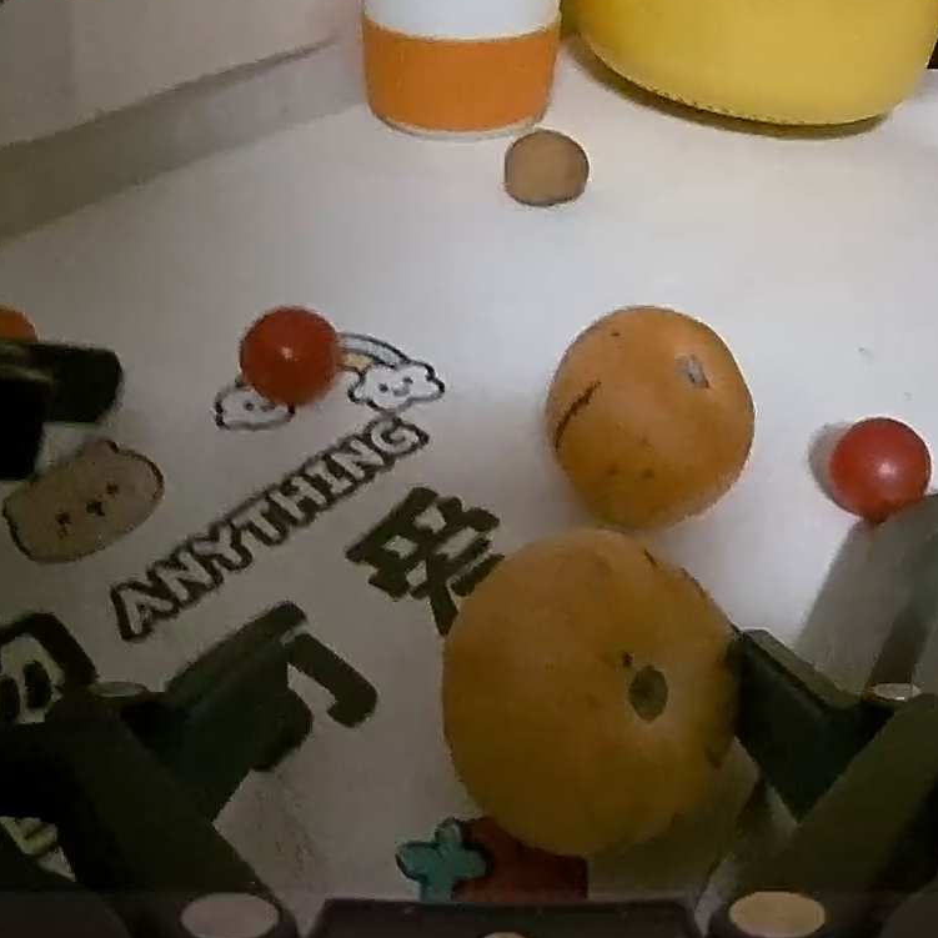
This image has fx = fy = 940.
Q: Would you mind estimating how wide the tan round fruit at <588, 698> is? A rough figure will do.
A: 4 centimeters
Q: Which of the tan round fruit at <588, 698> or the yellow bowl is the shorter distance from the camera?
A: The tan round fruit
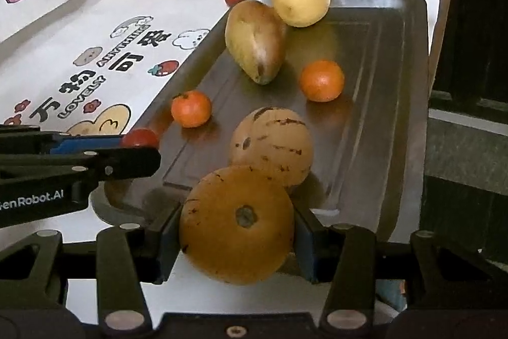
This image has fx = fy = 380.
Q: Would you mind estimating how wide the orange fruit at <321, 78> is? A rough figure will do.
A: 3 centimeters
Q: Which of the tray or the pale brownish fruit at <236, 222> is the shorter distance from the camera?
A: The pale brownish fruit
